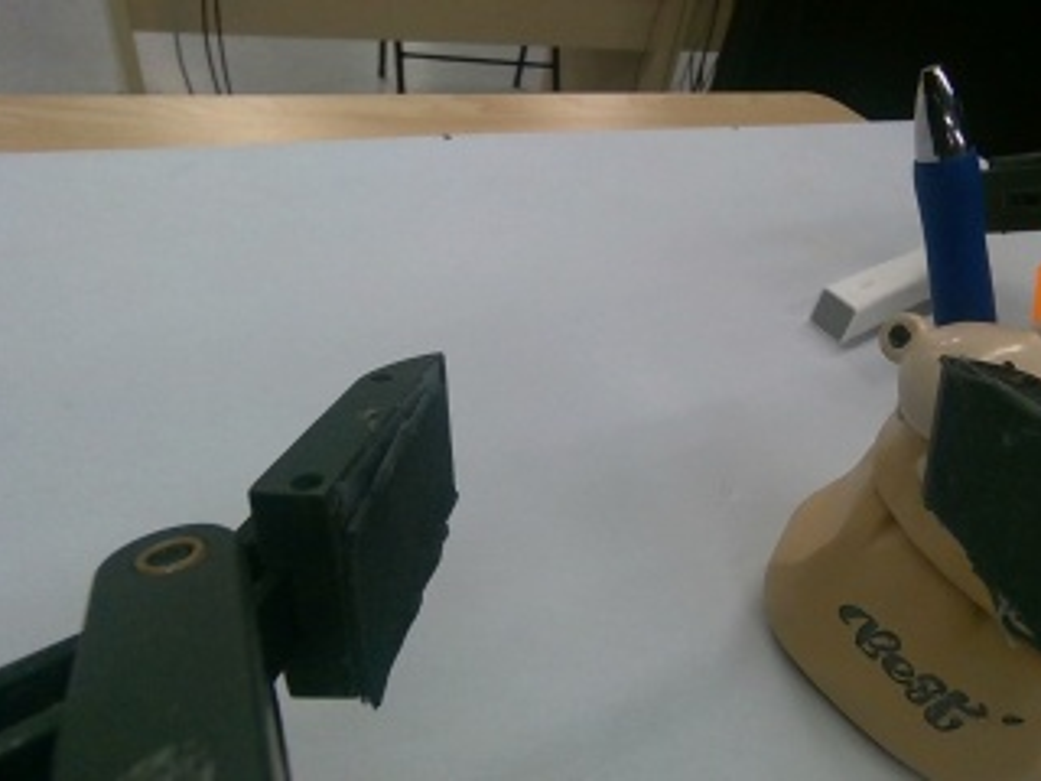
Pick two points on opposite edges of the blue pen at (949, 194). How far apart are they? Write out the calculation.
Real span: about 1.1 cm
Opposite edges: (920, 198), (981, 191)
Span in the image = sqrt((981 - 920)^2 + (198 - 191)^2) = 61 px
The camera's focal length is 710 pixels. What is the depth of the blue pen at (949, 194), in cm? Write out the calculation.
Depth = focal length * real span / span in the image = 710 * 1.1 / 61 = 12.8 cm
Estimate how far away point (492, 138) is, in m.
0.38
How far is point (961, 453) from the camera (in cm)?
9.2
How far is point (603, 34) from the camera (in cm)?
166.6
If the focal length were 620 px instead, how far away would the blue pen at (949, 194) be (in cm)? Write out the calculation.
Depth = focal length * real span / span in the image = 620 * 1.1 / 61 = 11.2 cm
